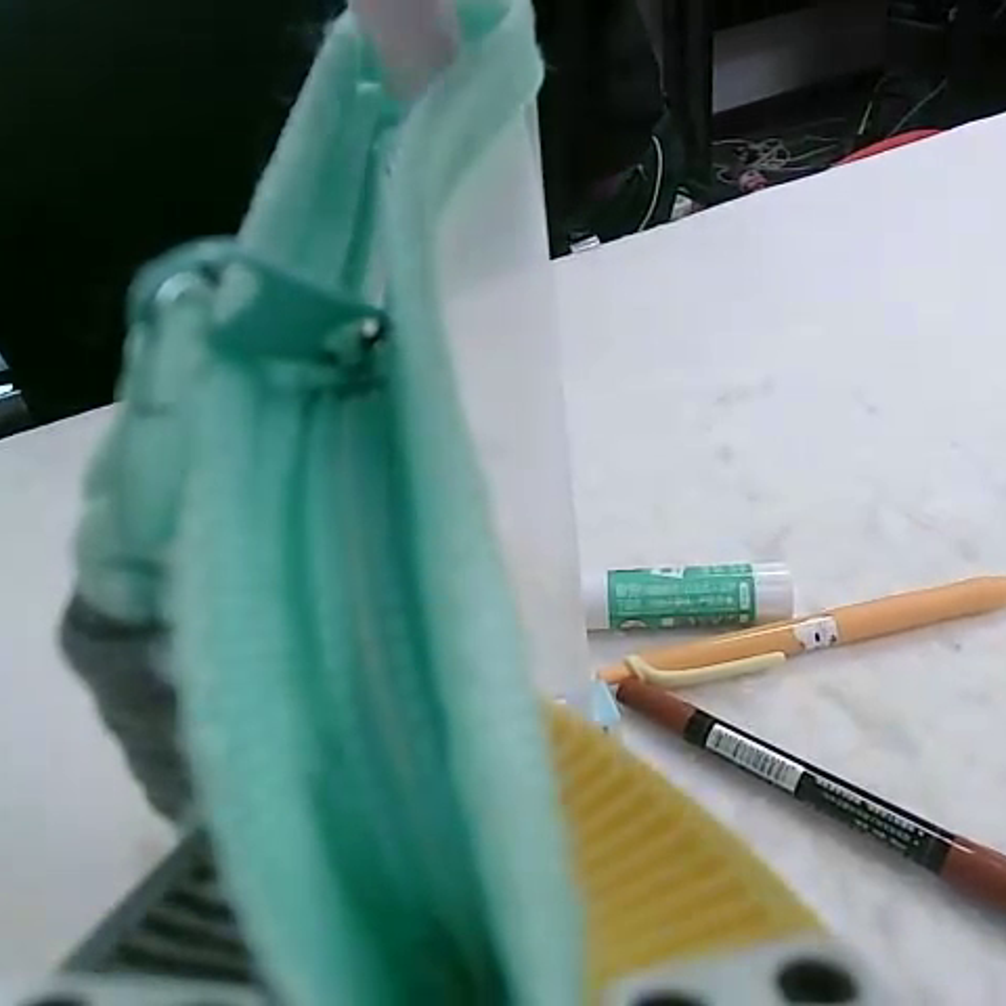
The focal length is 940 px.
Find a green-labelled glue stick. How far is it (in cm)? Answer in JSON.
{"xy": [694, 598], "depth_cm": 31.2}
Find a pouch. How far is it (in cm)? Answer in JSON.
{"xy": [372, 631], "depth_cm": 11.9}
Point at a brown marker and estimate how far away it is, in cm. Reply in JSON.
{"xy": [872, 814], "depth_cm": 25.1}
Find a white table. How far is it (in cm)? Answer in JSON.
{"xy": [935, 378], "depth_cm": 40.4}
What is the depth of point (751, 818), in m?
0.263
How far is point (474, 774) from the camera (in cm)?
11.5
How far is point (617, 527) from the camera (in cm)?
35.9
